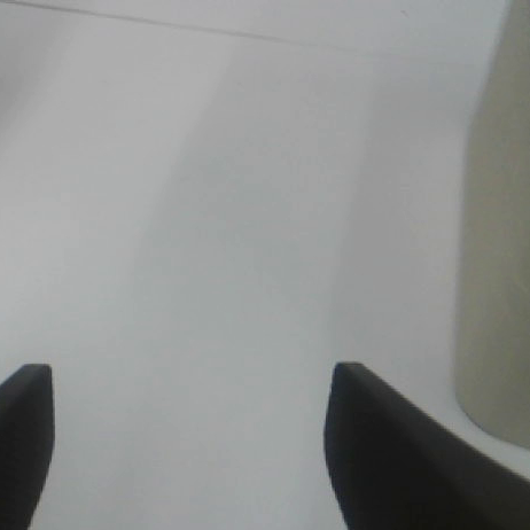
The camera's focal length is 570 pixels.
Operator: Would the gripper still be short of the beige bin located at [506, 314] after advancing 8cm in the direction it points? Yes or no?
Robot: Yes
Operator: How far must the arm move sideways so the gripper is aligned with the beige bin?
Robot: That's 18.6cm right.
